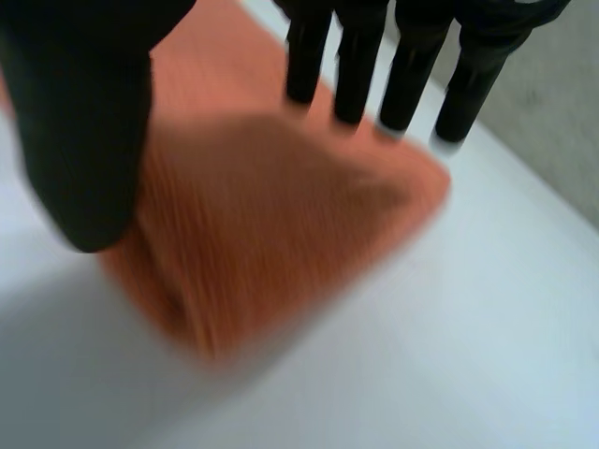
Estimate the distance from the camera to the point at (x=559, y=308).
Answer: around 28.6 cm
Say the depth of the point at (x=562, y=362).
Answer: around 23.6 cm
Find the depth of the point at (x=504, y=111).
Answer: around 58.4 cm
